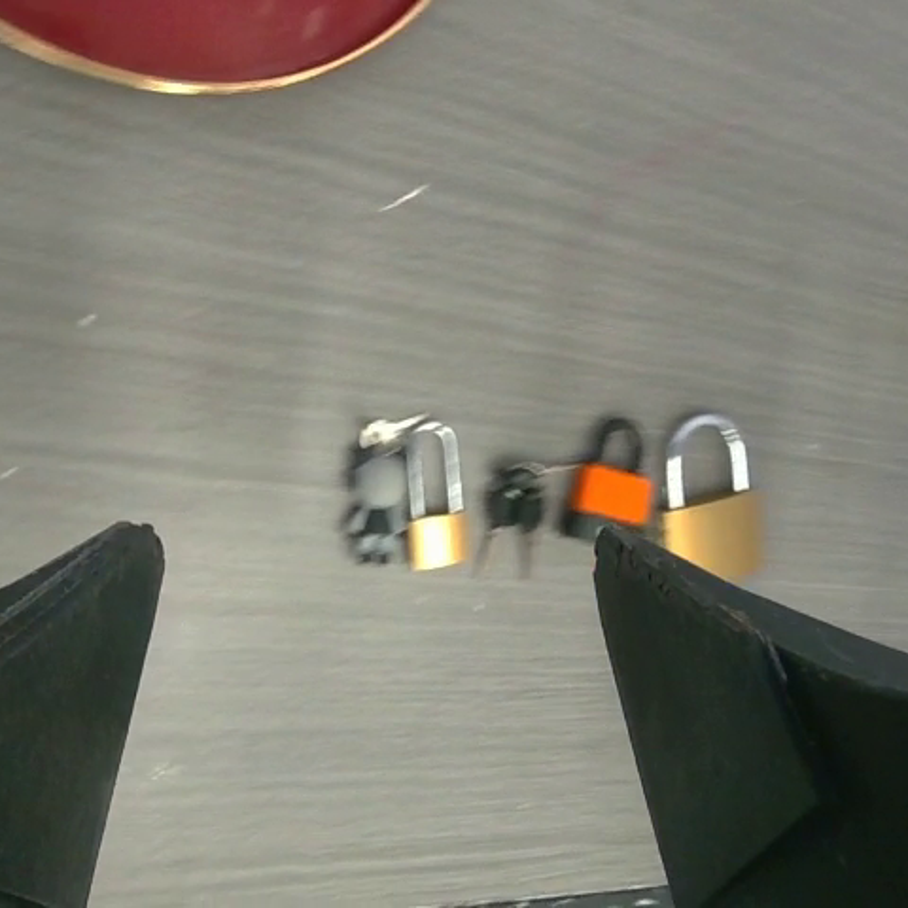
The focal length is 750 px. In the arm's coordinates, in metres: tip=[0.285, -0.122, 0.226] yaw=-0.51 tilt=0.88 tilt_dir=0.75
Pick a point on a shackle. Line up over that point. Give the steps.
Shackle: at (706, 420)
Going straight down, the gripper lands at: (225, 474)
Error right in the image ≈ 0.283 m
Error up in the image ≈ 0.024 m
Image right, in the arm's axes = (cos(yaw), sin(yaw)) = (cos(-0.51), sin(-0.51)) = (0.873, -0.488)
Image up, in the arm's axes = (-sin(yaw), cos(yaw)) = (0.488, 0.873)
Move = error right × image right + error up × image up = 0.283 × (0.873, -0.488) + 0.024 × (0.488, 0.873) = (0.259, -0.117) m
Goal = tip + move = (0.285, -0.122) + (0.259, -0.117) = (0.544, -0.239) m
Distance to move = √(0.259² + (-0.117)²) = 0.284 m
Lined up before moving (within 0.02 m)? 0.284 ≥ 0.02, so no
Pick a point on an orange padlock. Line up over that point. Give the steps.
Orange padlock: at (610, 492)
Going straight down, the gripper lands at: (225, 474)
Error right in the image ≈ 0.203 m
Error up in the image ≈ -0.015 m
Image right, in the arm's axes = (cos(yaw), sin(yaw)) = (cos(-0.51), sin(-0.51)) = (0.873, -0.488)
Image up, in the arm's axes = (-sin(yaw), cos(yaw)) = (0.488, 0.873)
Move = error right × image right + error up × image up = 0.203 × (0.873, -0.488) + (-0.015) × (0.488, 0.873) = (0.170, -0.112) m
Goal = tip + move = (0.285, -0.122) + (0.170, -0.112) = (0.455, -0.234) m
Distance to move = √(0.170² + (-0.112)²) = 0.204 m
Lined up before moving (within 0.02 m)? 0.204 ≥ 0.02, so no
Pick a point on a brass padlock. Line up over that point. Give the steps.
Brass padlock: at (715, 534)
Going straight down, the gripper lands at: (225, 474)
Error right in the image ≈ 0.289 m
Error up in the image ≈ -0.044 m
Image right, in the arm's axes = (cos(yaw), sin(yaw)) = (cos(-0.51), sin(-0.51)) = (0.873, -0.488)
Image up, in the arm's axes = (-sin(yaw), cos(yaw)) = (0.488, 0.873)
Move = error right × image right + error up × image up = 0.289 × (0.873, -0.488) + (-0.044) × (0.488, 0.873) = (0.231, -0.179) m
Goal = tip + move = (0.285, -0.122) + (0.231, -0.179) = (0.516, -0.301) m
Distance to move = √(0.231² + (-0.179)²) = 0.292 m
Lined up before moving (within 0.02 m)? 0.292 ≥ 0.02, so no
